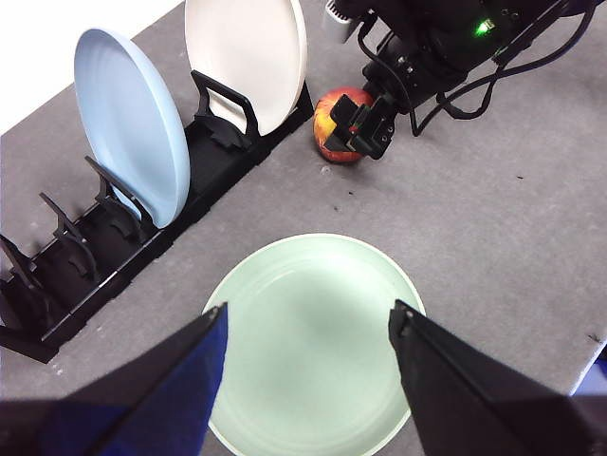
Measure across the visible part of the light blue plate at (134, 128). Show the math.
Actual size ≈ 19.0 cm
Edge pixels: (96, 29), (170, 222)
Size in pixels = √((170 − 96)² + (222 − 29)²) = 207 px
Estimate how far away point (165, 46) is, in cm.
69.9
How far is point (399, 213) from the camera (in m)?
0.437
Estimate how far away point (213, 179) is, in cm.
48.5
